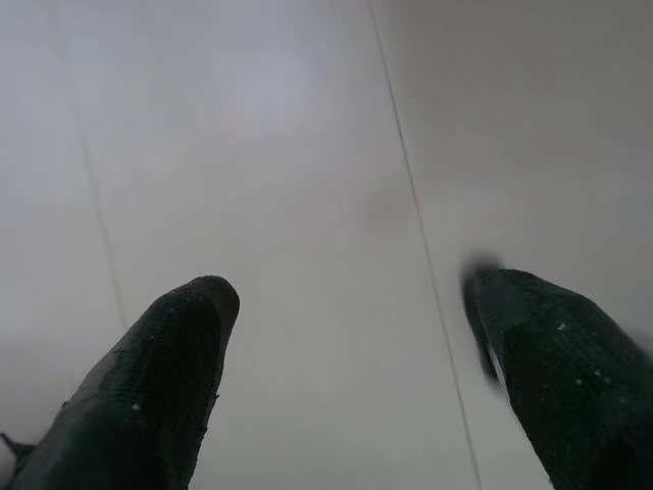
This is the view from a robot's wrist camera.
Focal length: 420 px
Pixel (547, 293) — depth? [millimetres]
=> 76 millimetres
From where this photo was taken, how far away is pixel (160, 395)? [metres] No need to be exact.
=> 0.06 metres
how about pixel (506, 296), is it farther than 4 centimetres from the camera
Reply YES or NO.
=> YES
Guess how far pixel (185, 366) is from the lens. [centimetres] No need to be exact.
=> 7 centimetres
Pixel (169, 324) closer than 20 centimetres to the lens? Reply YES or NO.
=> YES
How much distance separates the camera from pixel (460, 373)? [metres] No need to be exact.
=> 0.64 metres
